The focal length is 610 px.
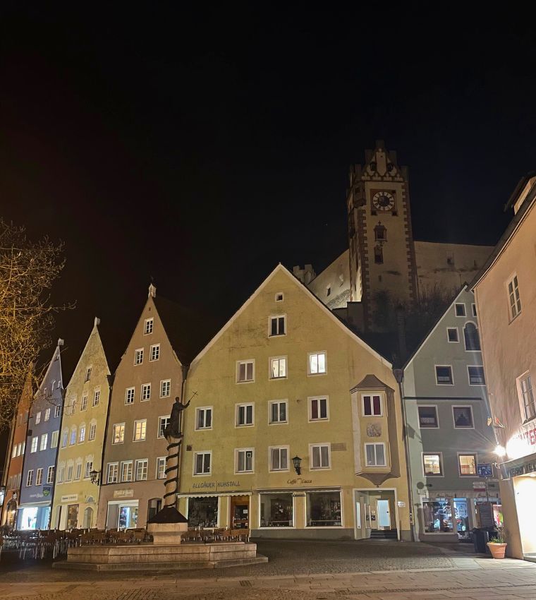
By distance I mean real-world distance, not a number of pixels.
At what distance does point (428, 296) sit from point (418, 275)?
3161 mm

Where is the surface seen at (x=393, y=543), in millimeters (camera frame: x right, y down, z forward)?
(6355, 12301, 30641)

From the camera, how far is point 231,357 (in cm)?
4094

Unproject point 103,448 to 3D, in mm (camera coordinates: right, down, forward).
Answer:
(-12184, 10983, 44906)

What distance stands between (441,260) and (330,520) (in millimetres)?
51821

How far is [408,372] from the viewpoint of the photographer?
122ft

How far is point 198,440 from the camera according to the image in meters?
39.8

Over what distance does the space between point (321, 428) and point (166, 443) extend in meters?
11.1

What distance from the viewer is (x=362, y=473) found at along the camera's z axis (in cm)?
3462

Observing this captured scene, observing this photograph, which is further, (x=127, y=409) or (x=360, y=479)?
(x=127, y=409)

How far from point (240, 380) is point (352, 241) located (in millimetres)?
42311

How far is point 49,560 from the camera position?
80.2 feet

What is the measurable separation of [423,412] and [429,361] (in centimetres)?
321

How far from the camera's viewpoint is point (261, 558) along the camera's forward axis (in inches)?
850

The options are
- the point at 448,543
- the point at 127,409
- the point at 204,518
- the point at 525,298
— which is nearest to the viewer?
the point at 525,298

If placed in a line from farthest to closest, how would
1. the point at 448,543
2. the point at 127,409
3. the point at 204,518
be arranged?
the point at 127,409, the point at 204,518, the point at 448,543

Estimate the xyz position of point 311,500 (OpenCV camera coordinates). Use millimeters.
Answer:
(2537, 11735, 35500)

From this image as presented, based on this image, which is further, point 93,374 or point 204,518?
point 93,374

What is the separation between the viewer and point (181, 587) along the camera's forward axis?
50.5 ft

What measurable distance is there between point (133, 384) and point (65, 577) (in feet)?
90.2

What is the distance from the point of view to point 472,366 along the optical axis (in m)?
37.2

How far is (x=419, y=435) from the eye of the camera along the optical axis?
35562mm
